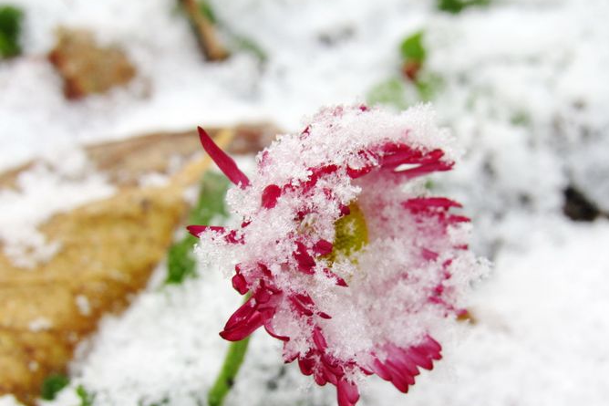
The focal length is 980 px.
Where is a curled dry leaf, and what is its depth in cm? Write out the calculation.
Location: (88, 64)
Opposite edges: (52, 49), (129, 81)
Size in the image = √((129 - 52)² + (81 - 49)²) = 83 px
Physical size ≈ 1.6 cm
Depth = focal length · physical size / size in the image = 980 · 1.6 / 83 = 18.9 cm
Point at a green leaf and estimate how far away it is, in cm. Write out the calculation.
Location: (197, 217)
Opposite edges: (171, 283), (221, 174)
Size in the image = √((221 - 171)² + (283 - 174)²) = 120 px
Physical size ≈ 1.8 cm
Depth = focal length · physical size / size in the image = 980 · 1.8 / 120 = 14.7 cm
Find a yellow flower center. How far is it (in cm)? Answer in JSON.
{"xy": [348, 234], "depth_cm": 11.2}
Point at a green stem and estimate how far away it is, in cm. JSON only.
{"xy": [225, 379], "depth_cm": 12.1}
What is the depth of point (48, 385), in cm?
13.0
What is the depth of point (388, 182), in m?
0.116
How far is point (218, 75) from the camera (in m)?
0.194
